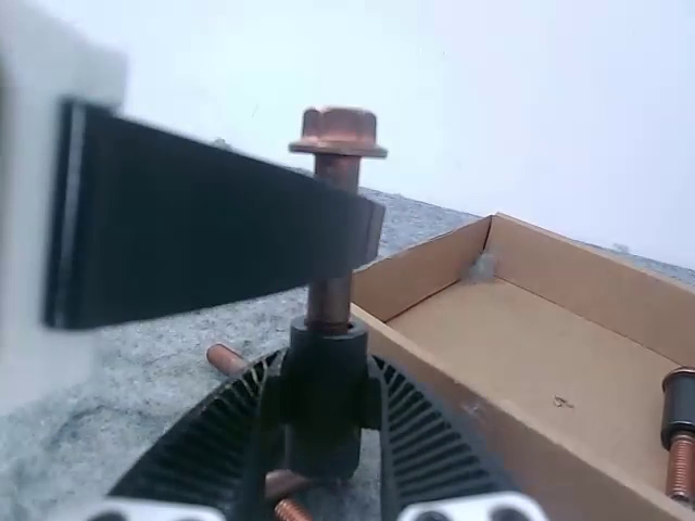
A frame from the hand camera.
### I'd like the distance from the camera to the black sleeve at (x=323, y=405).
120 mm

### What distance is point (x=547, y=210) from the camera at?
407 mm

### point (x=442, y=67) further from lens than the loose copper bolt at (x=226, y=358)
Yes

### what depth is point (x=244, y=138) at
533 mm

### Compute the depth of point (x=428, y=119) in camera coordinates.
426 mm

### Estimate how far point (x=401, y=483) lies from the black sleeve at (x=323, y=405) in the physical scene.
37 mm

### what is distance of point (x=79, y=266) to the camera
57 mm

